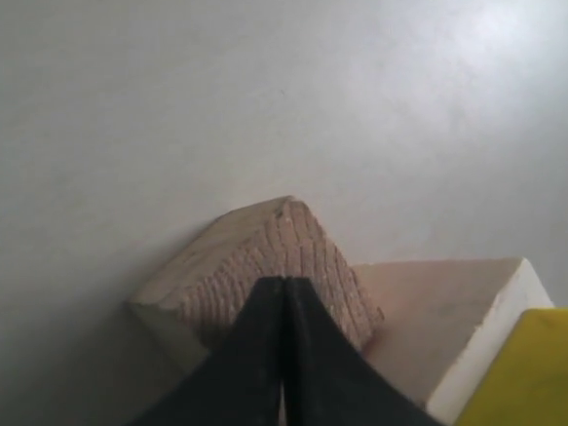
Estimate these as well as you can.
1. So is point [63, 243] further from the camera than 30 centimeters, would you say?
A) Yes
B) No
B
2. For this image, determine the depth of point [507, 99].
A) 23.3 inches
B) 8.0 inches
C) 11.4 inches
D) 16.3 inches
C
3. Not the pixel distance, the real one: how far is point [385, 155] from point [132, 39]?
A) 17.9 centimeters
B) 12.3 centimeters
B
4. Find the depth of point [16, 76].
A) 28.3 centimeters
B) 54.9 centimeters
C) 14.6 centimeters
C
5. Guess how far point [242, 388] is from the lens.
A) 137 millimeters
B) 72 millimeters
B
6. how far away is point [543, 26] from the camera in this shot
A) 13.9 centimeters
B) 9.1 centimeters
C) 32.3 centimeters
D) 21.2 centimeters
C
